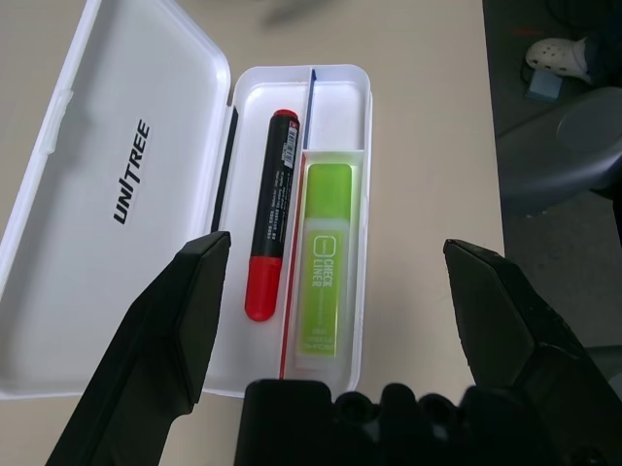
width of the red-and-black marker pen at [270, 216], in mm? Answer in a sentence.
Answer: The width of the red-and-black marker pen at [270, 216] is 16mm.
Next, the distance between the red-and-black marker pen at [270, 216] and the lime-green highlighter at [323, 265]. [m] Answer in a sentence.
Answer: A string stretched from the red-and-black marker pen at [270, 216] to the lime-green highlighter at [323, 265] would measure 0.04m.
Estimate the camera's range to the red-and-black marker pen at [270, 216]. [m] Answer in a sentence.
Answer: Looking through the camera, the red-and-black marker pen at [270, 216] is about 0.21m away.
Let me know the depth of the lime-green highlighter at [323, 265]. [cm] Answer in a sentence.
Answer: The estimated depth of the lime-green highlighter at [323, 265] from the camera is 20cm.
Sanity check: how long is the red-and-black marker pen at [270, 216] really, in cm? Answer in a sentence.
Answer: A ruler laid along the red-and-black marker pen at [270, 216] would read about 12cm.
